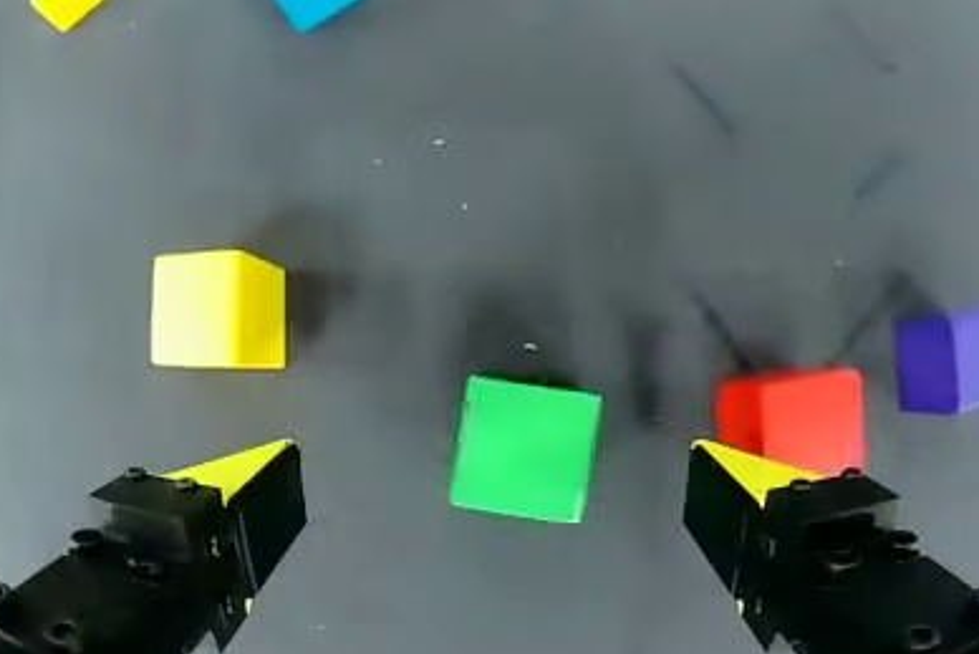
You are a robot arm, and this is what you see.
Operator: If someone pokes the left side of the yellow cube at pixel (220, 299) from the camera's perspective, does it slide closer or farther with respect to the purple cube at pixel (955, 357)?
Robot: closer
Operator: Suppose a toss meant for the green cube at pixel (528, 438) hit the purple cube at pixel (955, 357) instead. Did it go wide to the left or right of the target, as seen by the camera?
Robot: right
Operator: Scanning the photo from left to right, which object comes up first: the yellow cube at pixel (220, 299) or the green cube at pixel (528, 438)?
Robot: the yellow cube
